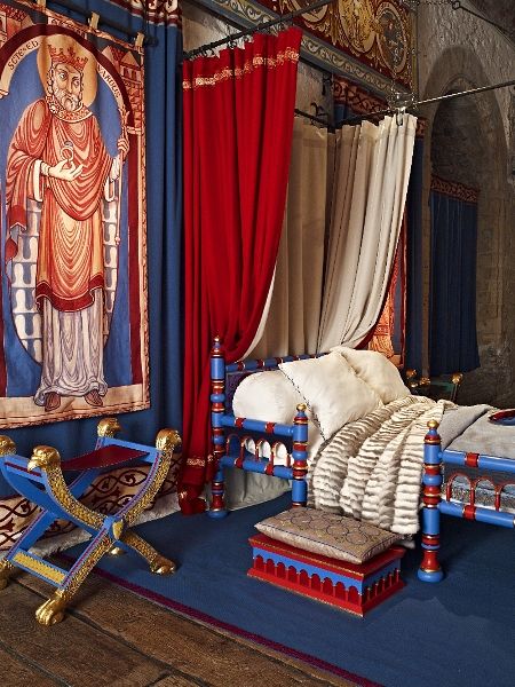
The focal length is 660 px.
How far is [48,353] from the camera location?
3154mm

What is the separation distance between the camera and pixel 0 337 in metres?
2.98

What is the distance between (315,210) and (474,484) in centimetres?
231

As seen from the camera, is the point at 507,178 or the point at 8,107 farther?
the point at 507,178

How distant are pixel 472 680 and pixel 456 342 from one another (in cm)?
531

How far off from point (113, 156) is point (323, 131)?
67.7 inches

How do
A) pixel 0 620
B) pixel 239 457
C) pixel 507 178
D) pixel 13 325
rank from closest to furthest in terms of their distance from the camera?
pixel 0 620, pixel 13 325, pixel 239 457, pixel 507 178

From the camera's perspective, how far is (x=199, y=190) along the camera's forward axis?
3637mm

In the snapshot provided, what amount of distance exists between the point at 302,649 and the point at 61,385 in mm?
1668

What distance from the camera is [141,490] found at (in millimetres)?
2924

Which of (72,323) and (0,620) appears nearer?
(0,620)

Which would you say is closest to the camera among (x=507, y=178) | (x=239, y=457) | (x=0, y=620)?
(x=0, y=620)

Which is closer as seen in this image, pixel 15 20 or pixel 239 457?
pixel 15 20

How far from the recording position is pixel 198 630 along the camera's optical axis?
2.47 metres

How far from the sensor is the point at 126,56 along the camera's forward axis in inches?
134

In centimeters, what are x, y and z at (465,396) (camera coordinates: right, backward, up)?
(234, -741, -60)

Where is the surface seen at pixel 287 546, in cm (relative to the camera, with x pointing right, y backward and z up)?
(13, -286, -88)

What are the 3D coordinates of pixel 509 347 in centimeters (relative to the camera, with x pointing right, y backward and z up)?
(305, -793, -5)

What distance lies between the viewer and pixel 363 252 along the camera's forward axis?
4422 mm

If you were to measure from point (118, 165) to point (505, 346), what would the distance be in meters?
5.83

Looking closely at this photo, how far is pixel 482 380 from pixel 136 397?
209 inches

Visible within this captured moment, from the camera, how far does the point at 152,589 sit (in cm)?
282

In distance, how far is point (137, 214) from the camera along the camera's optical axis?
3.51 m
